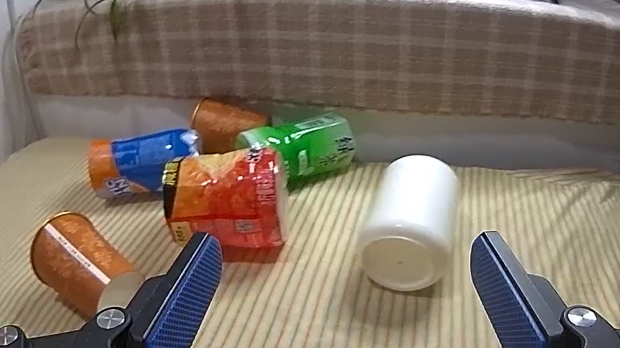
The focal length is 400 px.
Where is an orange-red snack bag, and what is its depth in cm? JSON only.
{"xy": [225, 196], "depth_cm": 28.8}
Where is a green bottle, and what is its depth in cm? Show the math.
Position in the image: (316, 146)
Opposite edges: (291, 124), (302, 179)
Size in pixels = sqrt((302 - 291)**2 + (179 - 124)**2) = 56 px
Physical size ~ 5.7 cm
Distance = focal length * physical size / size in pixels = 400 * 5.7 / 56 = 40.7 cm
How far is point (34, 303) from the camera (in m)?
0.238
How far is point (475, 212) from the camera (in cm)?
37.3
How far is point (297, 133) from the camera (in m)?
0.403
